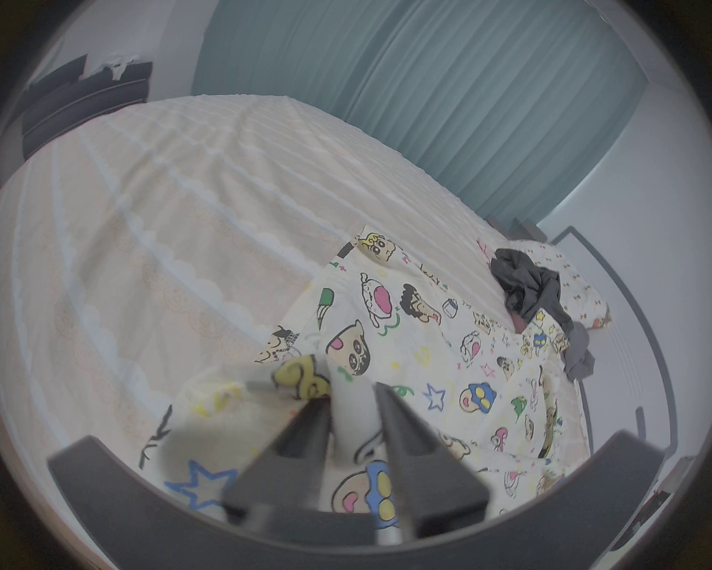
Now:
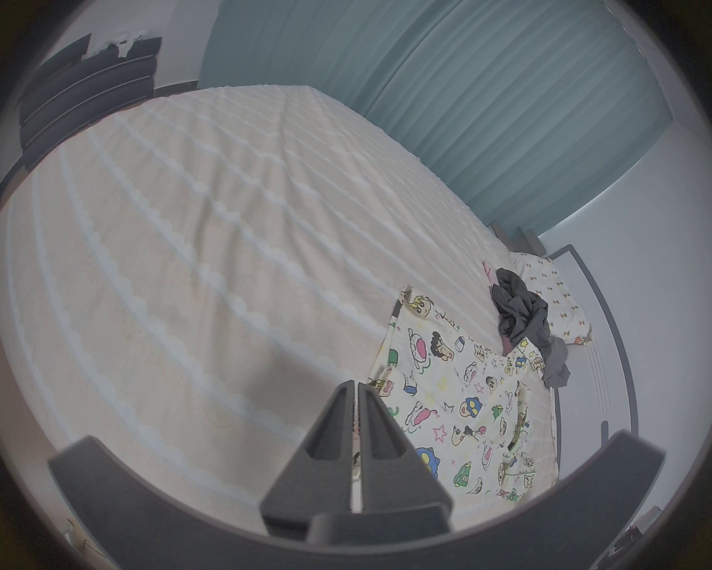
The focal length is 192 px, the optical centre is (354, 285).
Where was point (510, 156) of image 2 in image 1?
[495, 144]
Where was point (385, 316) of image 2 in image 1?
[325, 255]
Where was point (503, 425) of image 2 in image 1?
[529, 425]
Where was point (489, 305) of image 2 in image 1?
[490, 279]
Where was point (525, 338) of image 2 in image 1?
[541, 310]
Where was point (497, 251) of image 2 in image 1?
[493, 236]
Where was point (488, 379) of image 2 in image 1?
[501, 360]
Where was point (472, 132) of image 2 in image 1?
[452, 125]
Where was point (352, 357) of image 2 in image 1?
[254, 292]
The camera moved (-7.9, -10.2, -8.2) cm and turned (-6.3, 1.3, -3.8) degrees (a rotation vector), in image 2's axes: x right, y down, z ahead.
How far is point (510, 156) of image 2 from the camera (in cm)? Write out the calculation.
Match in image 1: (495, 144)
Lens distortion: too large to triangulate
Estimated depth ≈ 92.1 cm
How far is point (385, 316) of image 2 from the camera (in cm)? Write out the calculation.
Match in image 1: (325, 255)
Lens distortion: small
Corrected for the turn = (325, 255) rotated by (6.3, -1.3, 3.8) degrees = (323, 231)
Shift in y = 231 − 316 = -85 px
Pixels from centre = 231 − 285 = -54 px
Depth = (focal length × move down − pixels from centre × move ahead) / shift = (192 × (-10.2) − (-54) × (-8.2)) / (-85) = (-1958.4 − 442.8) / (-85) = -2401.2 / (-85) = 28.2 cm
